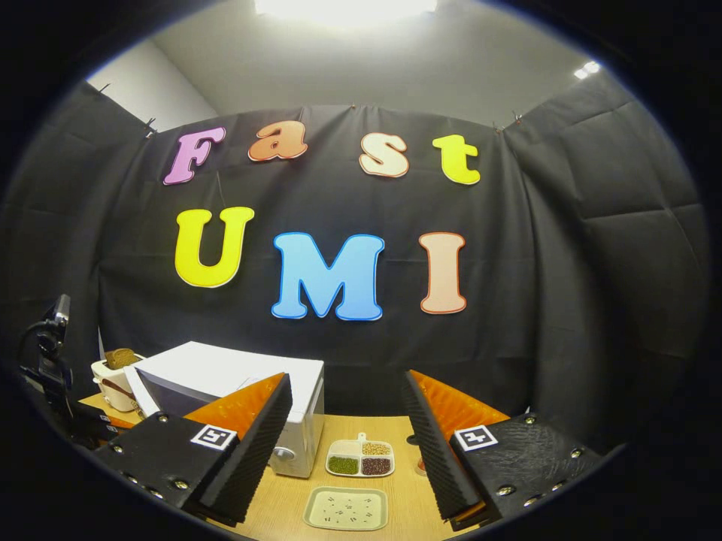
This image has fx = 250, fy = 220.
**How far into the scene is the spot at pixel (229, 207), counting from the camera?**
About 70.9 centimeters.

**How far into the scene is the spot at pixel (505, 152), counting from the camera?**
About 74.4 centimeters.

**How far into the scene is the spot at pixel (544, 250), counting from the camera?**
About 57.6 centimeters.

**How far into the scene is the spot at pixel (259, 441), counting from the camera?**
About 7.2 centimeters.

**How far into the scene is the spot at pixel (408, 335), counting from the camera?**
About 72.6 centimeters.

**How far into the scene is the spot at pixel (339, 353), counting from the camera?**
About 71.0 centimeters.

